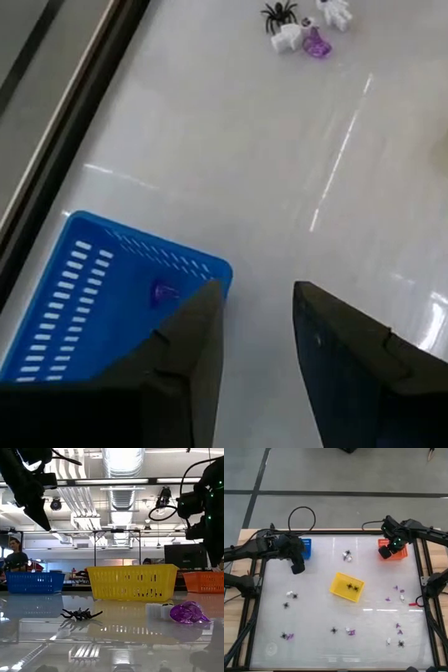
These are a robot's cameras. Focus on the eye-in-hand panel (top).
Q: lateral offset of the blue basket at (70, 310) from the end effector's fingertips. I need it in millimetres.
left by 113 mm
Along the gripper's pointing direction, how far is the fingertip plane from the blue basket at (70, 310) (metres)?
about 0.138 m
